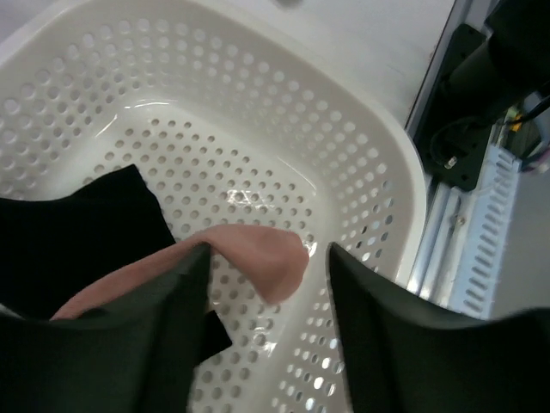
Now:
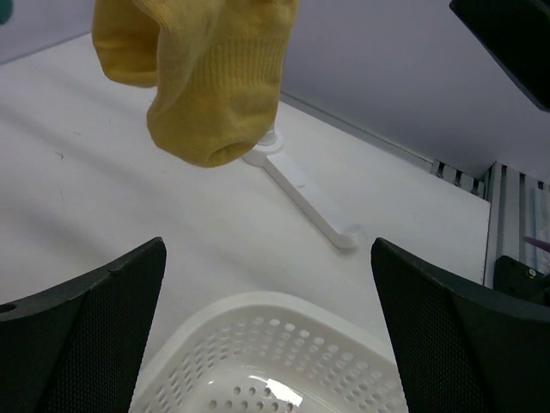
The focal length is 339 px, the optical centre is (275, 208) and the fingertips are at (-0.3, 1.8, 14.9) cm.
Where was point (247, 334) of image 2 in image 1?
[156, 50]
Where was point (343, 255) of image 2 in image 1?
[286, 7]
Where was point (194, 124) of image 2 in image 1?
out of view
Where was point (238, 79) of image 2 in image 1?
out of view
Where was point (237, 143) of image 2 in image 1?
out of view
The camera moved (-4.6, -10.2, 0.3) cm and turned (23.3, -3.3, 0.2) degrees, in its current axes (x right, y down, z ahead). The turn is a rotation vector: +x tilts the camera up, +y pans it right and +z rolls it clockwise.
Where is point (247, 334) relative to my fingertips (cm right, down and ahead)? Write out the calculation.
Same point in image 1: (156, 50)
Lens distortion: small
Corrected for the turn = (156, 50) rotated by (-23.3, 3.3, -0.2) degrees = (187, 200)
Parallax in y = 200 - 334 = -134 px
Pixels from centre = 200 - 208 = -8 px
Depth = (focal length * move down - pixels from centre * move ahead) / parallax = (339 * (-10.2) - (-8) * 0.3) / (-134) = (-3457.8 - (-2.4)) / (-134) = -3455.4 / (-134) = 25.8 cm
Right of the camera = (x - centre x) * depth / focal length = (247 - 275) * 25.8 / 339 = -2.1 cm
Down from the camera = (y - centre y) * depth / focal length = (334 - 208) * 25.8 / 339 = 9.6 cm
From the fingertips = (right, down, depth) - fingertips = (-2.1, 9.6, 25.8) - (-0.3, 1.8, 14.9) = (-1.8, 7.8, 10.9) cm
Would closing now pinch that exact spot? no
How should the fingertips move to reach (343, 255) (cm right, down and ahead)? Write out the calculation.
Same point in image 1: (286, 7)
Lens distortion: small
Corrected for the turn = (286, 7) rotated by (-23.3, 3.3, -0.2) degrees = (303, 164)
Parallax in y = 164 - 255 = -91 px
Pixels from centre = 164 - 208 = -44 px
Depth = (focal length * move down - pixels from centre * move ahead) / parallax = (339 * (-10.2) - (-44) * 0.3) / (-91) = (-3457.8 - (-13.2)) / (-91) = -3444.6 / (-91) = 37.9 cm
Right of the camera = (x - centre x) * depth / focal length = (343 - 275) * 37.9 / 339 = 7.6 cm
Down from the camera = (y - centre y) * depth / focal length = (255 - 208) * 37.9 / 339 = 5.3 cm
From the fingertips = (right, down, depth) - fingertips = (7.6, 5.3, 37.9) - (-0.3, 1.8, 14.9) = (7.9, 3.5, 23.0) cm
Would closing now pinch that exact spot? no
